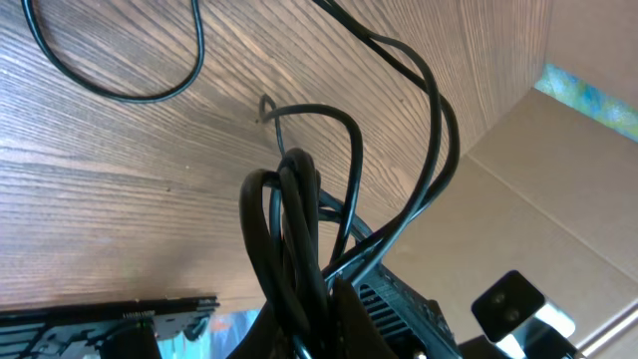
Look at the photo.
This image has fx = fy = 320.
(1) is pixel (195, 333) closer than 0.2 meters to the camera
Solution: No
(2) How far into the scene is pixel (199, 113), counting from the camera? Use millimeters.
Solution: About 304 millimeters.
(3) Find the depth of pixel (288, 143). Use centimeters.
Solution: Depth: 40.3 centimeters.
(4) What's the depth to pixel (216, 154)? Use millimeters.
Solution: 349 millimeters from the camera.
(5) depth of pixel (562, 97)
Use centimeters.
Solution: 73.0 centimeters.
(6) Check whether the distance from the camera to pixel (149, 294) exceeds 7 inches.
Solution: Yes
